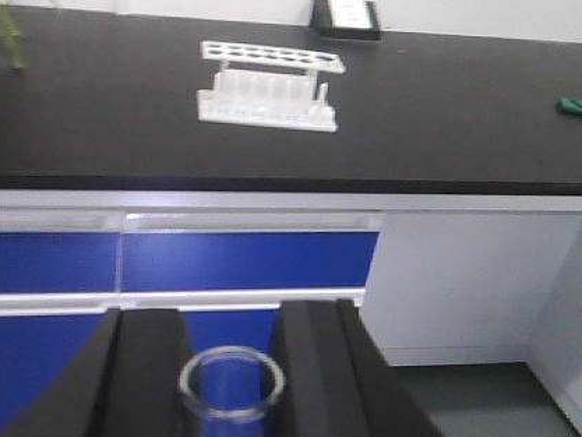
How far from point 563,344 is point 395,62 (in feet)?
2.567

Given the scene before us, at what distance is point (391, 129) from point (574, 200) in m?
0.280

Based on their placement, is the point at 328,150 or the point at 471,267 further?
the point at 471,267

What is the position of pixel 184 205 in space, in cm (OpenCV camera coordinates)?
(-13.8, -1.6, 88.6)

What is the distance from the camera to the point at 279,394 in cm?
10.3

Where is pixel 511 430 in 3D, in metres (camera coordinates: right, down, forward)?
(0.493, 0.478, 1.647)

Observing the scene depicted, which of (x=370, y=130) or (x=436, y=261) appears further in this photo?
(x=436, y=261)

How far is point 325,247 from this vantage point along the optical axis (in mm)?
1030

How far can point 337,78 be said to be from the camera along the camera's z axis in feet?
4.151

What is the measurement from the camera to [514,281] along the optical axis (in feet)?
5.526

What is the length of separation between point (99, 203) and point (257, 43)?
26.07 inches

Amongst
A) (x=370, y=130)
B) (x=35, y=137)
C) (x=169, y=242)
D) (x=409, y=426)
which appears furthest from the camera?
(x=370, y=130)

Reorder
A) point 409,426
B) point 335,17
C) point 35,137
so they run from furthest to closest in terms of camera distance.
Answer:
1. point 335,17
2. point 35,137
3. point 409,426

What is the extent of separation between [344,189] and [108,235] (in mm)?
326

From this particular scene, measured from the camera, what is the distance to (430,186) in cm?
96.6

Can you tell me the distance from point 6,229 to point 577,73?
1.228m

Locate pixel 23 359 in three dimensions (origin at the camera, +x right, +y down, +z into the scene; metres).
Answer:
(-0.399, 0.211, 1.009)

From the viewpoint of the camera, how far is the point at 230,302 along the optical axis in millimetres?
1045

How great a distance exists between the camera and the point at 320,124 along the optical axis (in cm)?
105.4

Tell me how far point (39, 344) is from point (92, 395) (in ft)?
3.223

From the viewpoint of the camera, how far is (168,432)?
0.095m

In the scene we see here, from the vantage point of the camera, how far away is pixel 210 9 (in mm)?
1483
